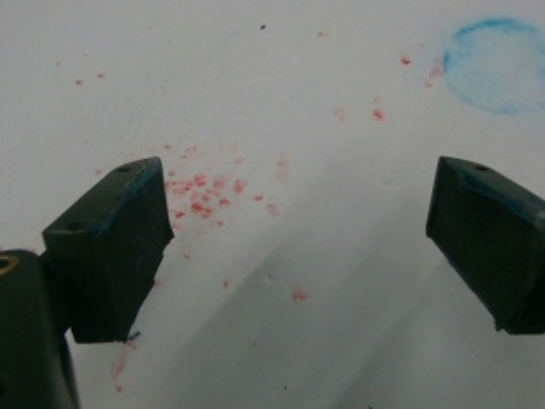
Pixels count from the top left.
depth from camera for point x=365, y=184 ~12.9 centimetres
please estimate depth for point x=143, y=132 ~16.1 centimetres
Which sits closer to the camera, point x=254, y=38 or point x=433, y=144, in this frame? point x=433, y=144
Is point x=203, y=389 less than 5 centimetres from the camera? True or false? false
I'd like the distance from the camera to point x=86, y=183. ~15.4 centimetres
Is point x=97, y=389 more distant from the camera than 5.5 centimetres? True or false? true
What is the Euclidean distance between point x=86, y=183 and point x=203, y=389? ~9.7 centimetres
